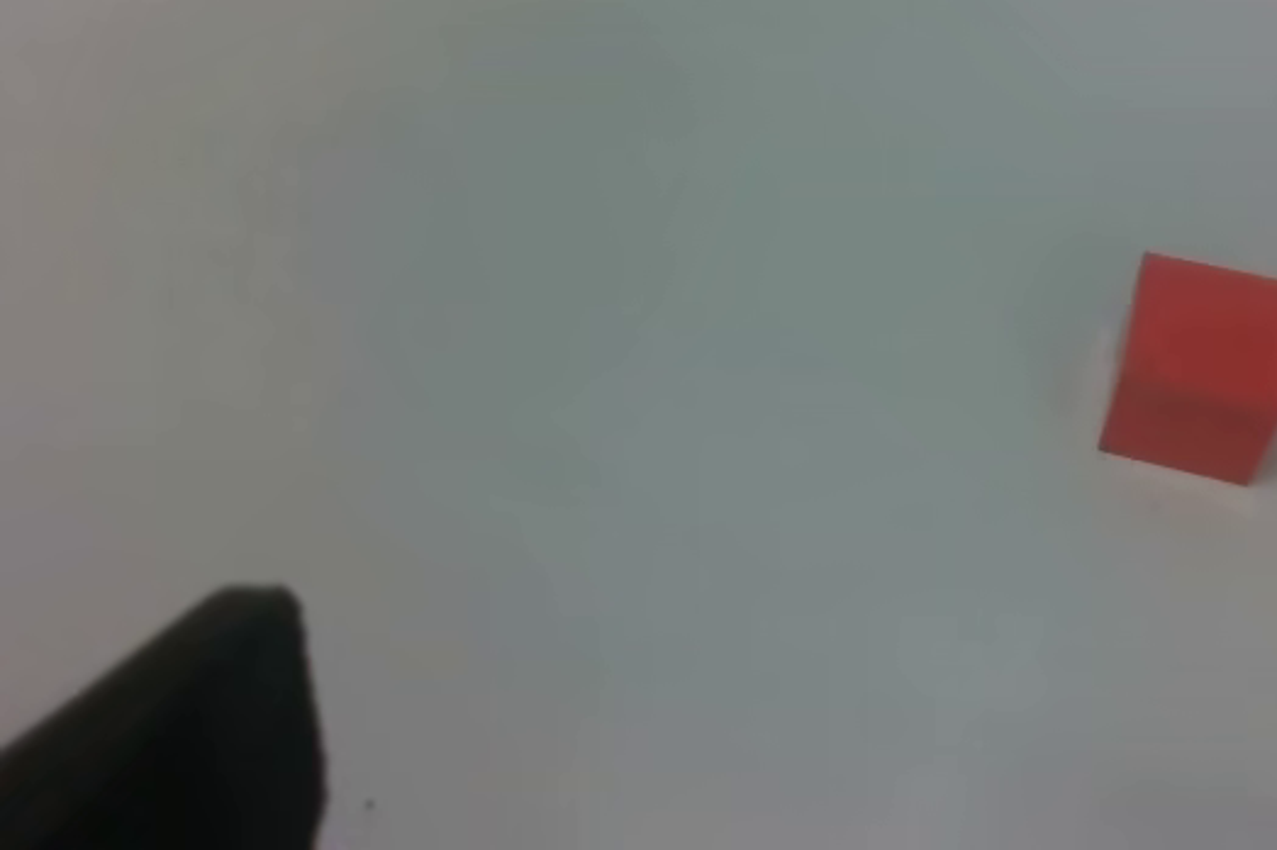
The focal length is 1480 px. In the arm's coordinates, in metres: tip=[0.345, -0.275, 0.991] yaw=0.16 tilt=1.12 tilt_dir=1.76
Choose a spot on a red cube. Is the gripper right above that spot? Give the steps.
Red cube: at (1200, 398)
Spot straight below the gripper: below the image
Gap right in the image ≈ 0.099 m
Gap up in the image ≈ 0.161 m
Image right, in the arm's axes = (cos(yaw), sin(yaw)) = (cos(0.16), sin(0.16)) = (0.987, 0.159)
Image up, in the arm's axes = (-sin(yaw), cos(yaw)) = (-0.159, 0.987)
Move = gap right × image right + gap up × image up = 0.099 × (0.987, 0.159) + 0.161 × (-0.159, 0.987) = (0.072, 0.175) m
Goal = tip + move = (0.345, -0.275) + (0.072, 0.175) = (0.417, -0.100) m
Distance to move = √(0.072² + 0.175²) = 0.189 m
Lined up (within 0.02 m)? 0.189 ≥ 0.02, so no
